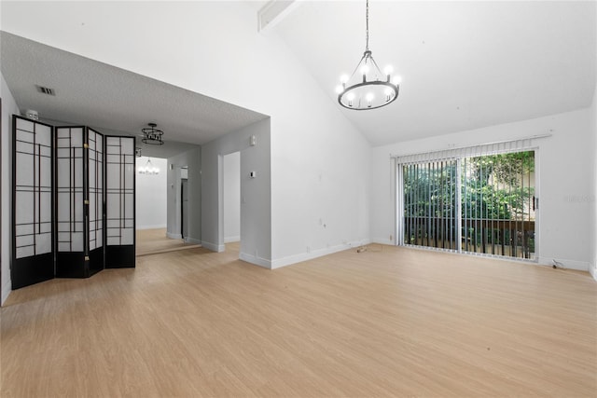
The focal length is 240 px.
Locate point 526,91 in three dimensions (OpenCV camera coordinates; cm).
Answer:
(408, -192, 438)

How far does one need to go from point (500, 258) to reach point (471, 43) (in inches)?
170

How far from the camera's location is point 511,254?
5.28m

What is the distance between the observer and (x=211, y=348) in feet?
6.87

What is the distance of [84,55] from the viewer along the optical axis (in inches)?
104

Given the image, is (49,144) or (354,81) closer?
(49,144)

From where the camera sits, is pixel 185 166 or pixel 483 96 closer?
pixel 483 96

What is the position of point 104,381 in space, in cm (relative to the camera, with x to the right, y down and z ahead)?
(-135, 128, 171)

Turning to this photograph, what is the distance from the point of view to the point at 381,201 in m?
7.11

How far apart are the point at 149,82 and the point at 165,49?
0.47 m

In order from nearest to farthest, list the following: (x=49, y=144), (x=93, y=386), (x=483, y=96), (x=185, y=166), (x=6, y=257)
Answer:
1. (x=93, y=386)
2. (x=6, y=257)
3. (x=49, y=144)
4. (x=483, y=96)
5. (x=185, y=166)

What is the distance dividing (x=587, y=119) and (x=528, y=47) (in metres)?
2.00

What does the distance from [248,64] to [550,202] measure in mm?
6161

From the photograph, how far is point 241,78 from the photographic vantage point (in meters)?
4.01

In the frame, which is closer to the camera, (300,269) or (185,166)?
(300,269)

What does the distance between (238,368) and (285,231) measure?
3.02 metres

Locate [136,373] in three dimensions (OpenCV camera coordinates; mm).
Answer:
(-1182, 1274, 1786)

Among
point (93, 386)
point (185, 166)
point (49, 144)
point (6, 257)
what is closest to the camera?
point (93, 386)

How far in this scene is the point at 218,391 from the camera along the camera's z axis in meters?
1.62

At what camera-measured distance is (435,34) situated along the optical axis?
3.94 meters

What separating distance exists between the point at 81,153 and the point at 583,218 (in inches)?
344

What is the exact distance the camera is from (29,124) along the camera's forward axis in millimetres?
3535

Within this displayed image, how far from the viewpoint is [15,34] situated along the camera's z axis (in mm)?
2285
